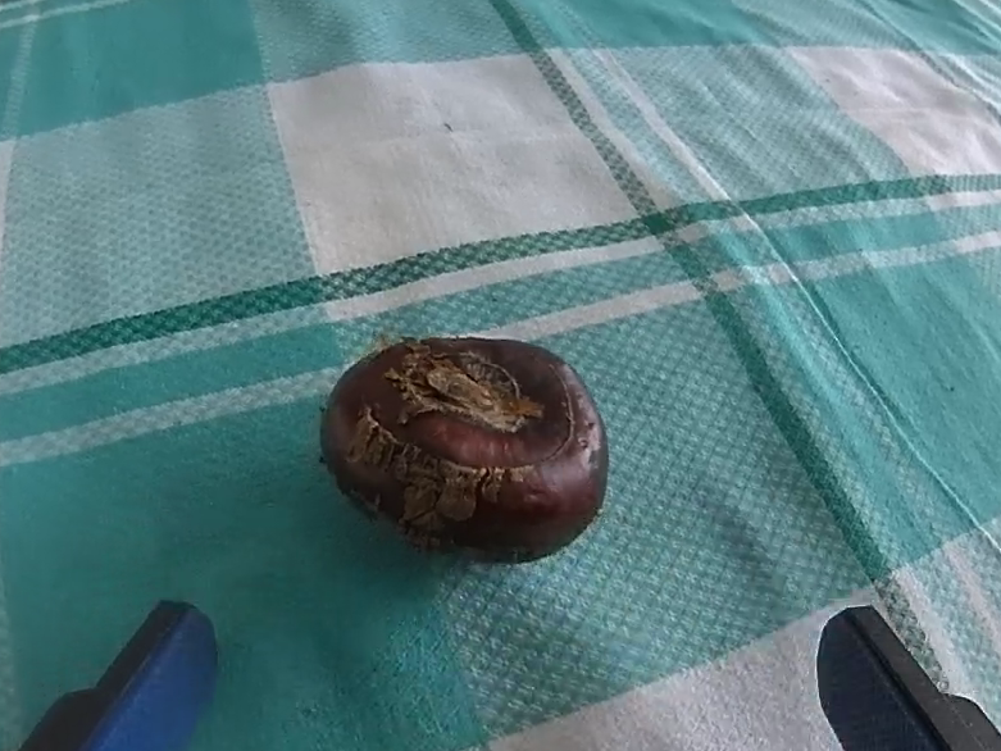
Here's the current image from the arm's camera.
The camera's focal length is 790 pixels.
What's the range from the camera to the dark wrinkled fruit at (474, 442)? 115 millimeters
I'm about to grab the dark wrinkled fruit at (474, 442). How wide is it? 44 millimeters
